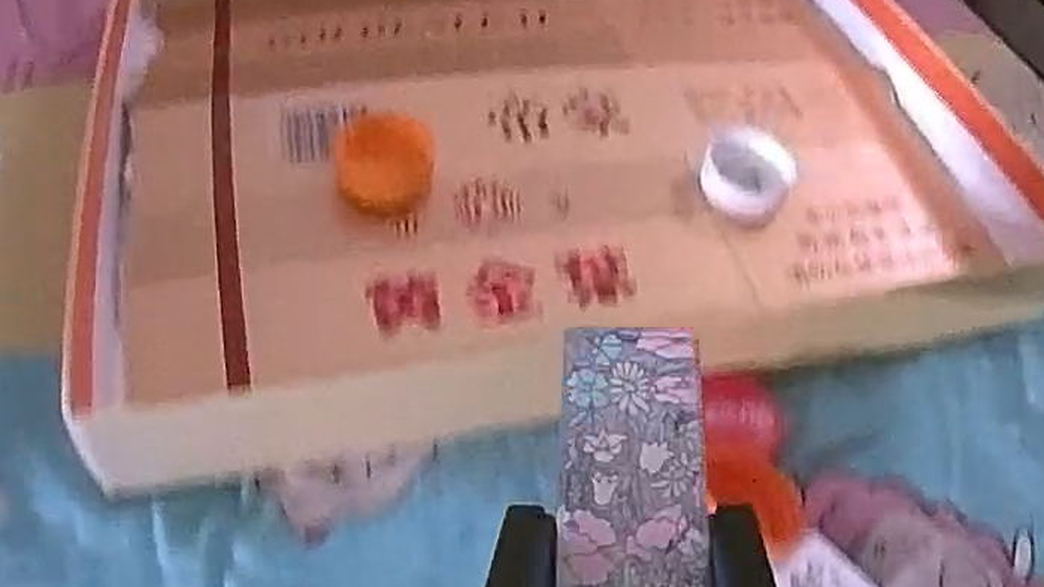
The real-world width of the orange lid located at (x=384, y=159) is close to 3.0 centimetres.
The image puts the orange lid located at (x=384, y=159) at a depth of 26.5 centimetres.
